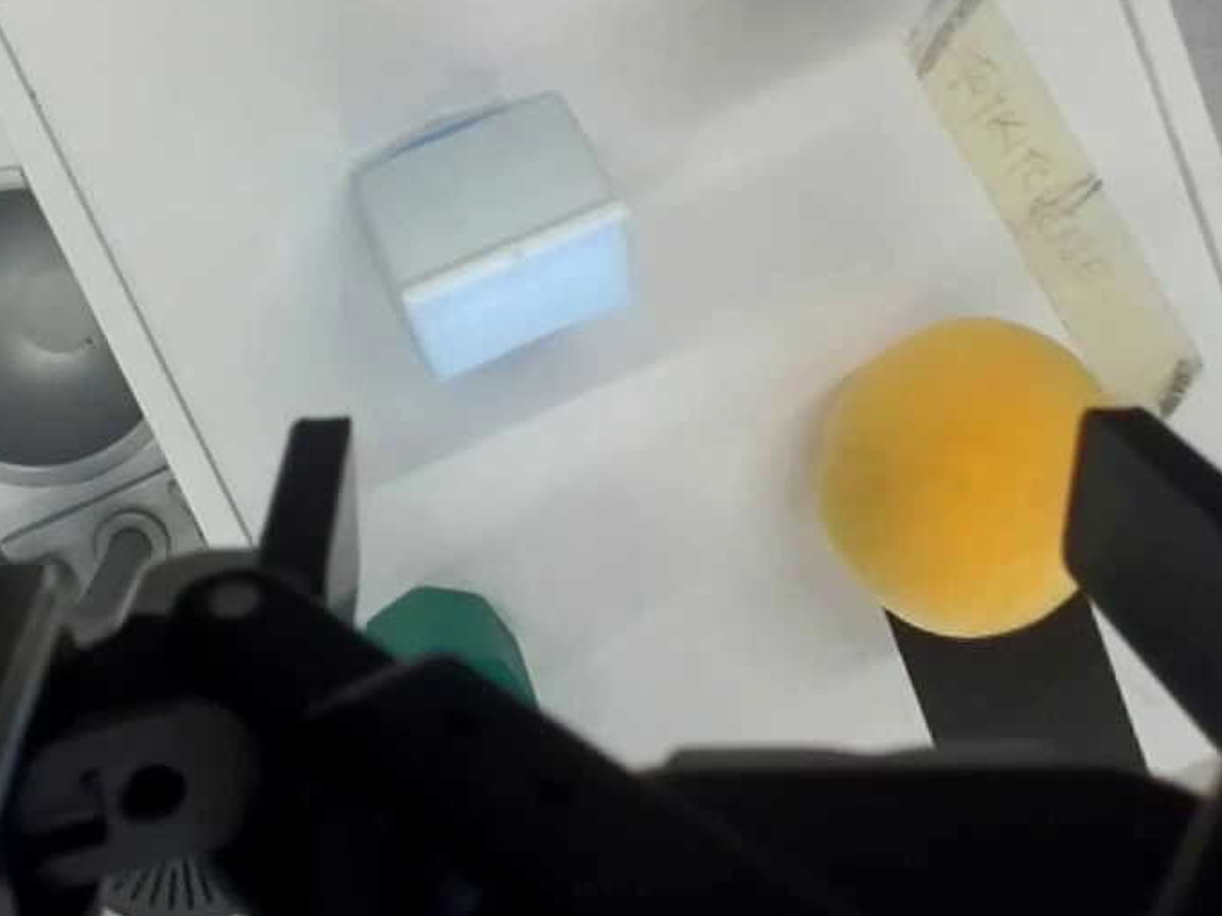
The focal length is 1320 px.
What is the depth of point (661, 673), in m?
0.328
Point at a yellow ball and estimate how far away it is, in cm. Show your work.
Pixel: (958, 413)
Opposite edges: (929, 631), (977, 319)
Apparent size = sqrt((977 - 929)^2 + (631 - 319)^2) = 316 px
Actual size: about 6.6 cm
Distance = focal length * actual size / apparent size = 1320 * 6.6 / 316 = 27.6 cm
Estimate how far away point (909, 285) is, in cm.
31.5
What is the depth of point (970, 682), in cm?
33.0
